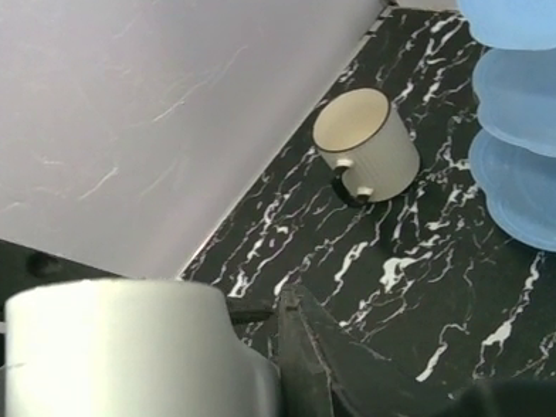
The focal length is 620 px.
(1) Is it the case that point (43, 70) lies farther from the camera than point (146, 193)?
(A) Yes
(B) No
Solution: (B) No
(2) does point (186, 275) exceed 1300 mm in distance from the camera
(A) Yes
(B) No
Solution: (B) No
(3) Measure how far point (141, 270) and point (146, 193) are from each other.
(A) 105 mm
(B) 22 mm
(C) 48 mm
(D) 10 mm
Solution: (A) 105 mm
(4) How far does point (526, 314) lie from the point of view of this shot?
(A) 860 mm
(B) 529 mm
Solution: (B) 529 mm
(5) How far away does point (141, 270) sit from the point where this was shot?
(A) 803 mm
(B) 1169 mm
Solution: (A) 803 mm
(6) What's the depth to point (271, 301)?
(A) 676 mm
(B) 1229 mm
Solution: (A) 676 mm
